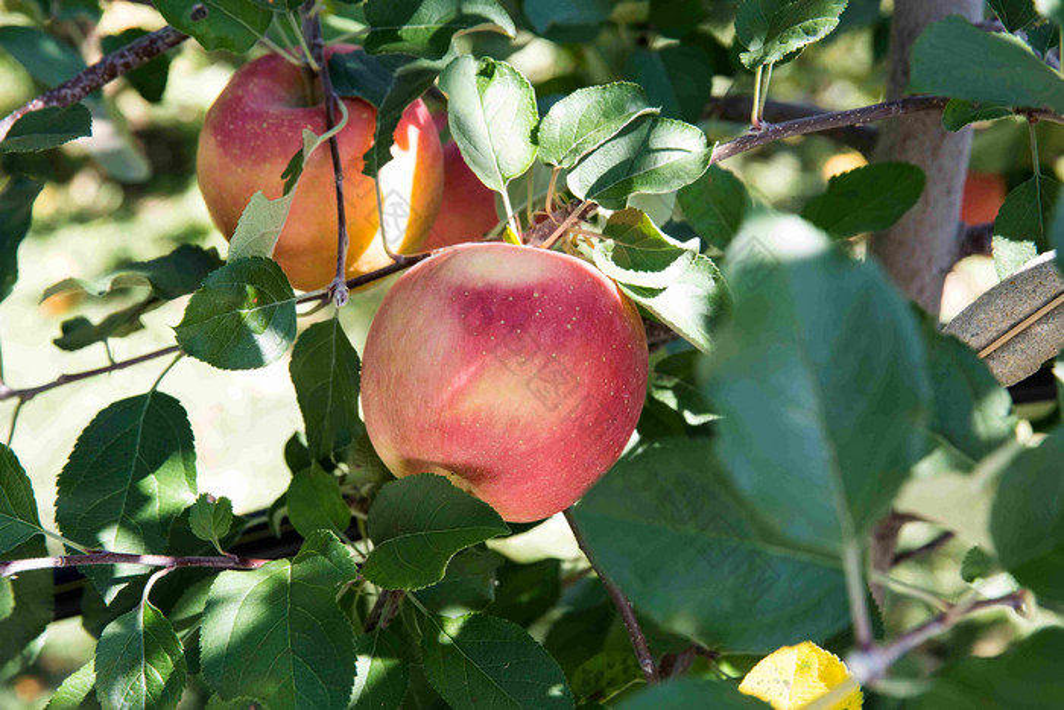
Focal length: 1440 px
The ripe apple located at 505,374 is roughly 8.2 centimeters across.
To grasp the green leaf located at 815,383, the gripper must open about 4.2 centimeters.
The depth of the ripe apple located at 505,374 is 41.0 centimeters.
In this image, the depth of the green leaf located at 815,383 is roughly 28.2 centimeters.
